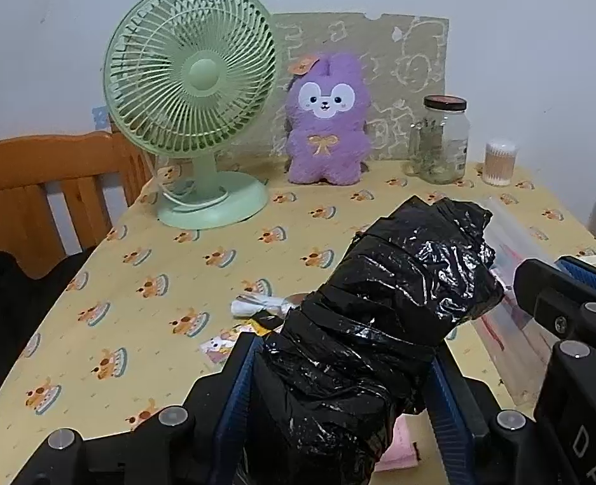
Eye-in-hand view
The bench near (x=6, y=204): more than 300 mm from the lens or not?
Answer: yes
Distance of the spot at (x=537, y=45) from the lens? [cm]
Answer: Close to 59 cm.
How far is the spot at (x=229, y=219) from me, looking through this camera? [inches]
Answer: About 21 in from the camera.
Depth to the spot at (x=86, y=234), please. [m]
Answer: Depth: 0.80 m.
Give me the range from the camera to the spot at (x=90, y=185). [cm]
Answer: The spot at (x=90, y=185) sits about 74 cm away.
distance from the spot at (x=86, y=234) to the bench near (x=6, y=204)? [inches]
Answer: It's about 10 in.
